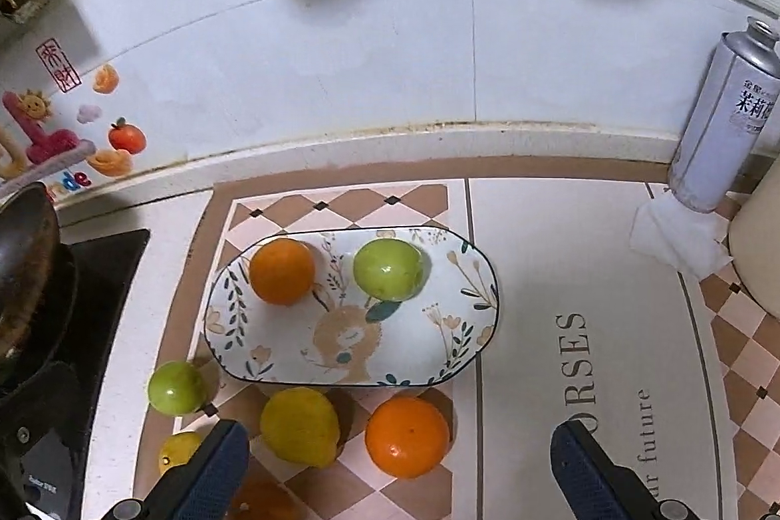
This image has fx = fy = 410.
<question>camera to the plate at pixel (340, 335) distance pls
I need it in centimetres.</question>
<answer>Looks like 36.2 centimetres.</answer>
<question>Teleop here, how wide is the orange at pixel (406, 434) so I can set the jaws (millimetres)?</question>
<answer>Approximately 60 millimetres.</answer>
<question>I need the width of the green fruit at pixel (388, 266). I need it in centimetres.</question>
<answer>The green fruit at pixel (388, 266): about 5.7 centimetres.</answer>
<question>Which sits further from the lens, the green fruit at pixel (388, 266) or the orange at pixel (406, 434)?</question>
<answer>I think the green fruit.</answer>
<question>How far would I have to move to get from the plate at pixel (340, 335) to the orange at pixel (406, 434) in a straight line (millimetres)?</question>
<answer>Roughly 121 millimetres in a straight line.</answer>
